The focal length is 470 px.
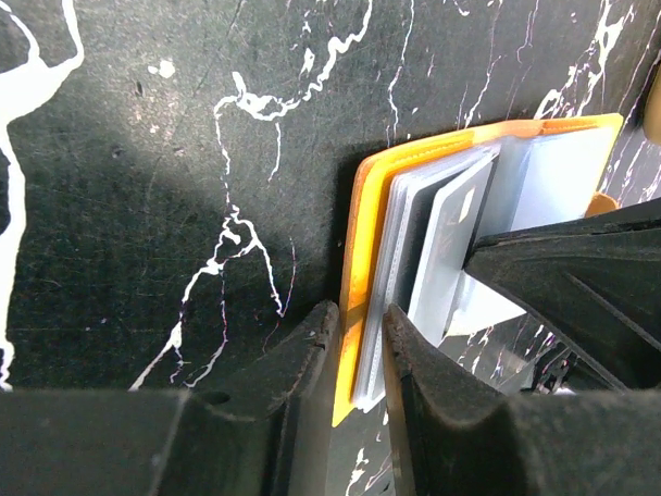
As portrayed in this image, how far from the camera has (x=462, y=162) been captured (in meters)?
0.146

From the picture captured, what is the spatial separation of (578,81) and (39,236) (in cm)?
21.2

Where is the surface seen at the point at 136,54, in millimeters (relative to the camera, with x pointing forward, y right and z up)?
(80, -32, 32)

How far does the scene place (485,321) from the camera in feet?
0.711

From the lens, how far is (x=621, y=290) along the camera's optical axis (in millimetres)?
155

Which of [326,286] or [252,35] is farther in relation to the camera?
[326,286]

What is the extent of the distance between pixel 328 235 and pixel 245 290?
29mm

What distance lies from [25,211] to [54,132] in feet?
0.046

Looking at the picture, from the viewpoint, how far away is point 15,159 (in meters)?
0.076

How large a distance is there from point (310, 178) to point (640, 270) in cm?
11.4

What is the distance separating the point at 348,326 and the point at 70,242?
0.088 meters

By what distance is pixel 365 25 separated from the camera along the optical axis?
0.358 ft

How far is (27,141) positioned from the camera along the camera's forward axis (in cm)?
7.6

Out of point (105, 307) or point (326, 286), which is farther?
point (326, 286)

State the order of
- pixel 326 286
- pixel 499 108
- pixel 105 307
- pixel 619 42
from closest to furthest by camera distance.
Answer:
pixel 105 307
pixel 326 286
pixel 499 108
pixel 619 42

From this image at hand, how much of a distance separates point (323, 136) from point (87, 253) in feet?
0.190

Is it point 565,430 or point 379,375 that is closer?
point 565,430

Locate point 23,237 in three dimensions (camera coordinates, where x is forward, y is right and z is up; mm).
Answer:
(82, -51, 2)

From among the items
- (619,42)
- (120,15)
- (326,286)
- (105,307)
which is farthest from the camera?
(619,42)

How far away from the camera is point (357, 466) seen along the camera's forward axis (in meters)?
0.227

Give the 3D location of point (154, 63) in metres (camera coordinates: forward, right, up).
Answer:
(0.083, -0.030, 0.032)

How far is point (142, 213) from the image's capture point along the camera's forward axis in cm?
9.4

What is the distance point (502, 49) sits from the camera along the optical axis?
0.151 metres
